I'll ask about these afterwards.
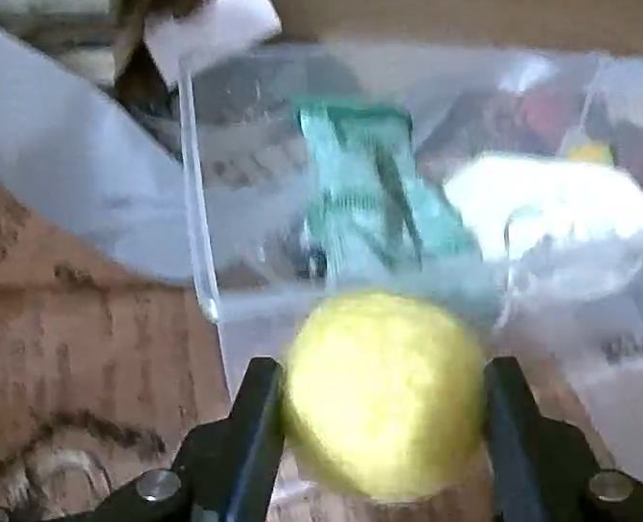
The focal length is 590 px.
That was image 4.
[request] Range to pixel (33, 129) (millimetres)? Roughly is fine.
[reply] 237
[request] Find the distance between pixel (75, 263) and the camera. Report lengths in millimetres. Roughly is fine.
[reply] 229
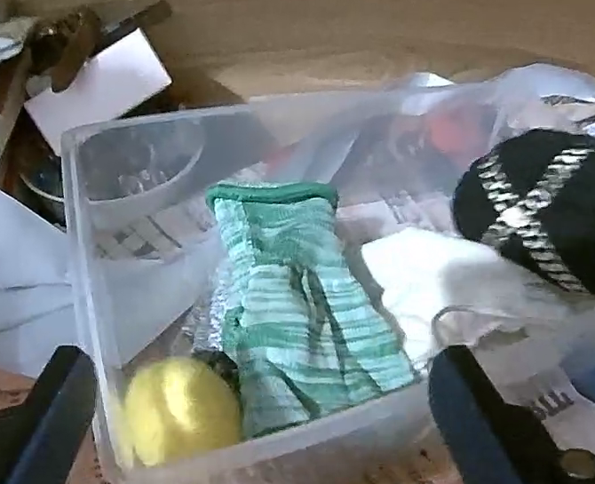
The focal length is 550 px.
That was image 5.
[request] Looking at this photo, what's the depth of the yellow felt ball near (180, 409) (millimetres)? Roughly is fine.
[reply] 162
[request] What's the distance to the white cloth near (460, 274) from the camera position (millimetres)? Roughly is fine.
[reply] 209
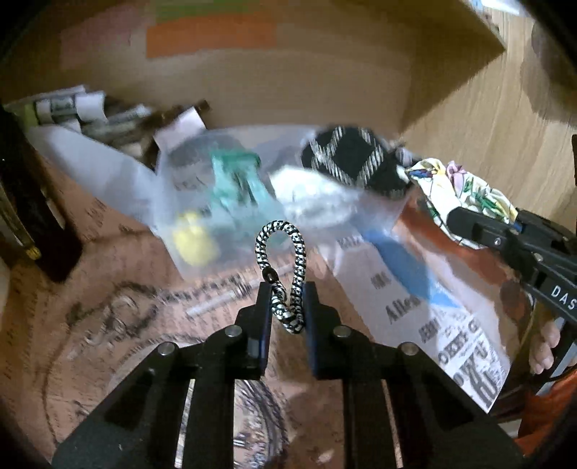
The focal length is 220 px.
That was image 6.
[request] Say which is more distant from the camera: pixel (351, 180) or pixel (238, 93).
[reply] pixel (238, 93)
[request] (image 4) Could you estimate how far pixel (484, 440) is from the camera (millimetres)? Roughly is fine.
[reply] 108
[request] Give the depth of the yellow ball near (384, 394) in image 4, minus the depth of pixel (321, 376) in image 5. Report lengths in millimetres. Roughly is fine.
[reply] -80
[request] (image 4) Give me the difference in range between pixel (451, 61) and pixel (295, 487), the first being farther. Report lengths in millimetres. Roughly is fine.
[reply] 108
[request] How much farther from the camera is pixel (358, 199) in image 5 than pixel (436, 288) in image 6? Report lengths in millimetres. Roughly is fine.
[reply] 129
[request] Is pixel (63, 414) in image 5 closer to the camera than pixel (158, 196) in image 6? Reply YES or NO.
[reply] YES
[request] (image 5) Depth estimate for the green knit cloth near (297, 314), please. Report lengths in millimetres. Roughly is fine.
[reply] 184
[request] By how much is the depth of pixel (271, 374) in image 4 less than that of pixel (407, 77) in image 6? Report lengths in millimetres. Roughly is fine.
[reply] 236
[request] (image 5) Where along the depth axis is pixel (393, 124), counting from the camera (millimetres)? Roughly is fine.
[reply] 295
